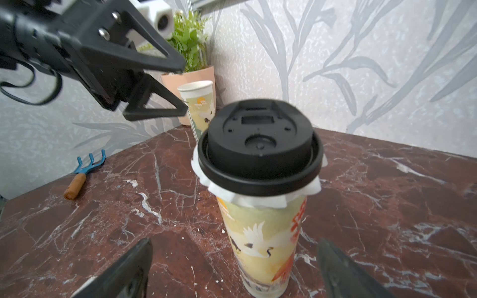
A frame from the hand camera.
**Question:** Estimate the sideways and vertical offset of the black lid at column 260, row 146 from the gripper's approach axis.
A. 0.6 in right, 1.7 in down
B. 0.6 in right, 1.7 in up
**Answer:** B

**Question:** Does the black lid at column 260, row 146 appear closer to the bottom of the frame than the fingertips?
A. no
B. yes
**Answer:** A

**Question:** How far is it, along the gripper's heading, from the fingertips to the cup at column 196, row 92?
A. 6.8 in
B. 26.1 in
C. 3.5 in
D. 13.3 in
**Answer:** D

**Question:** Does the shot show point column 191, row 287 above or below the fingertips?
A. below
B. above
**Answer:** A

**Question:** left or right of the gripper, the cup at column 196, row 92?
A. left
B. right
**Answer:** A

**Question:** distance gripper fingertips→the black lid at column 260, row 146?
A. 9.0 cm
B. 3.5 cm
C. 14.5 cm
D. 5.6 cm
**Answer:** D

